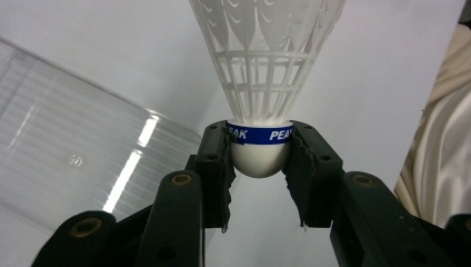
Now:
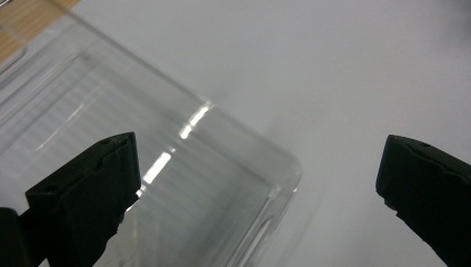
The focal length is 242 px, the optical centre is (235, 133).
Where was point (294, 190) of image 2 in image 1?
hidden
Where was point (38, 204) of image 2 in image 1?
on the gripper
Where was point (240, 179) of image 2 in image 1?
[182, 147]
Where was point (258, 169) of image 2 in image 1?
[196, 136]
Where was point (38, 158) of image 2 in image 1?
[8, 159]
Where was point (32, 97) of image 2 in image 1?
out of view
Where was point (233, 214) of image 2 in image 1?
hidden
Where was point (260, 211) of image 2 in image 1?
hidden
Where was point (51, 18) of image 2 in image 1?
out of view
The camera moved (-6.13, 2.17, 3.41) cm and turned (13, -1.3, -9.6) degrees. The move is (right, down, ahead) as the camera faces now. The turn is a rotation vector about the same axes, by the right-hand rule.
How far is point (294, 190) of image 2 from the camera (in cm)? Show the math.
In image 1: hidden, so can't triangulate
Depth by eye ≈ 21.3 cm
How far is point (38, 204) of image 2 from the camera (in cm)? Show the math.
In image 1: it moves with the camera, so can't triangulate
Depth by eye ≈ 5.6 cm
